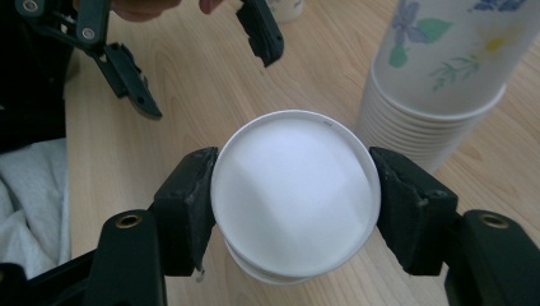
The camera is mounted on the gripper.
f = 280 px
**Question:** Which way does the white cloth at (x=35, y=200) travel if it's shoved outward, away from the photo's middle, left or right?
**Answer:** left

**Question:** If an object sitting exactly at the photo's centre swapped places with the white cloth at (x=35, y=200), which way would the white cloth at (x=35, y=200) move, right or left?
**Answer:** right

